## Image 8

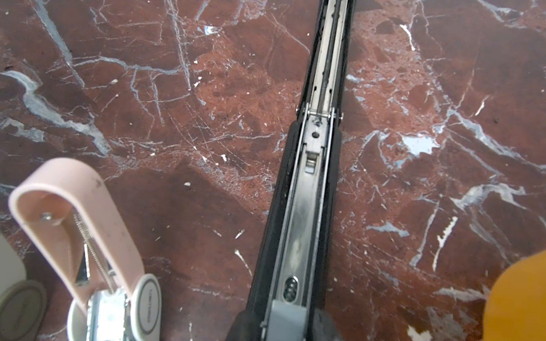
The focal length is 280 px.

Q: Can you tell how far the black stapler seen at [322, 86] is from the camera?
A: about 0.158 meters
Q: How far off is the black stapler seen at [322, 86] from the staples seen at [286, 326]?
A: about 0.115 meters
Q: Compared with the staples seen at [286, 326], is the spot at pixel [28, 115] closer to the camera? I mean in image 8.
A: no
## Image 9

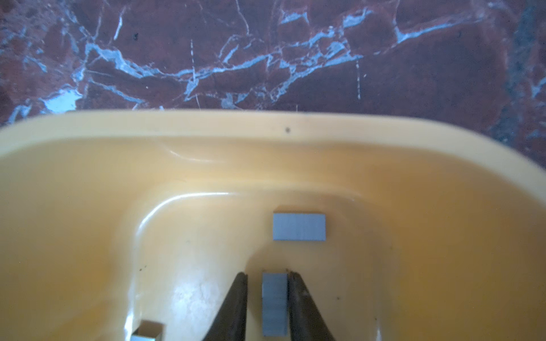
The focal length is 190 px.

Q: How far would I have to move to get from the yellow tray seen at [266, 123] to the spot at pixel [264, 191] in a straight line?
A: about 0.063 meters
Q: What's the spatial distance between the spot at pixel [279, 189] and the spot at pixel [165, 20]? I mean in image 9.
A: about 0.115 meters
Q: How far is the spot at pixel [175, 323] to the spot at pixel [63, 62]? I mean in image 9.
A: about 0.153 meters
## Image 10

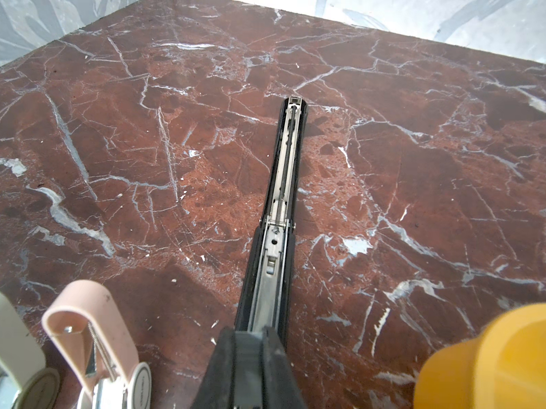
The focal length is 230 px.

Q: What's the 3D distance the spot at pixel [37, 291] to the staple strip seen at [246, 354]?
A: about 0.179 meters
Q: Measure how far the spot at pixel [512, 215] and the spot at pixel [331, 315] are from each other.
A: about 0.177 meters
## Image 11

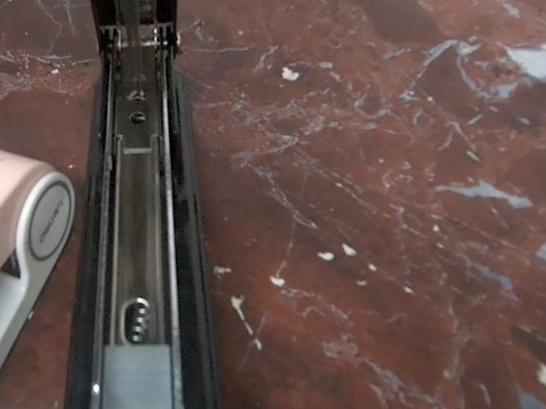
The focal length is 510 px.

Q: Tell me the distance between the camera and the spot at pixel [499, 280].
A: about 0.145 meters
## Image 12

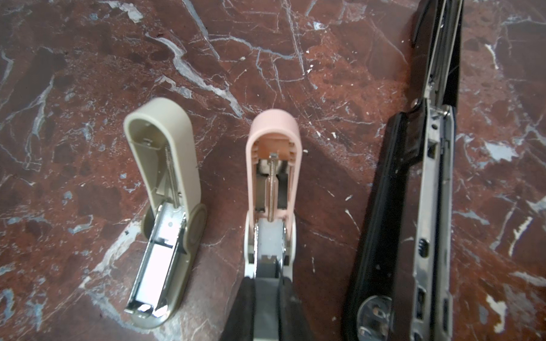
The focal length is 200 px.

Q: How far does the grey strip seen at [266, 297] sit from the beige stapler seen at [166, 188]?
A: about 0.071 meters
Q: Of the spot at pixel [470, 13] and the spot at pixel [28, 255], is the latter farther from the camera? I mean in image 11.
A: no
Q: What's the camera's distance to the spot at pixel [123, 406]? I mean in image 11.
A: about 0.084 meters
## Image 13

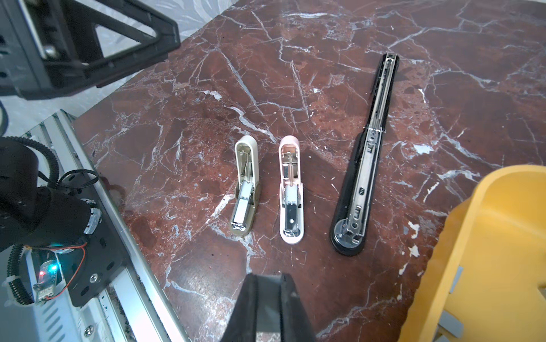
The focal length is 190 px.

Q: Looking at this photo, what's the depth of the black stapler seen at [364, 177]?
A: about 0.213 meters
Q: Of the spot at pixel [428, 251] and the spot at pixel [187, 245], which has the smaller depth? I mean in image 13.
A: the spot at pixel [428, 251]
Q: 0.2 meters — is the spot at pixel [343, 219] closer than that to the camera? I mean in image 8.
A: yes
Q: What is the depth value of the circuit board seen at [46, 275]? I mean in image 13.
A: about 0.250 meters
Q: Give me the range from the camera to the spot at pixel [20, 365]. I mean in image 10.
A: about 0.101 meters
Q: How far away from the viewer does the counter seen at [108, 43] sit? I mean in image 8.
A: about 0.217 meters
